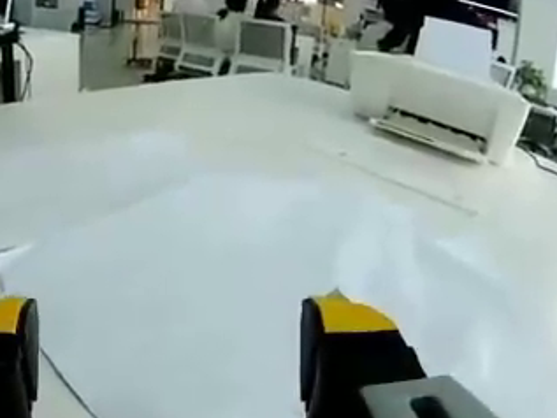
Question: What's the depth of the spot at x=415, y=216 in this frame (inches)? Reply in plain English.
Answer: In camera coordinates, the spot at x=415, y=216 has a depth of 16.8in.

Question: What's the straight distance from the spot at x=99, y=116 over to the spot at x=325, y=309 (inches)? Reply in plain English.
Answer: The spot at x=99, y=116 and the spot at x=325, y=309 sit about 21.8in from each other.

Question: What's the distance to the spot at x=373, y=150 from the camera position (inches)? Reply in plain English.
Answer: In this image, the depth of the spot at x=373, y=150 is roughly 24.6in.

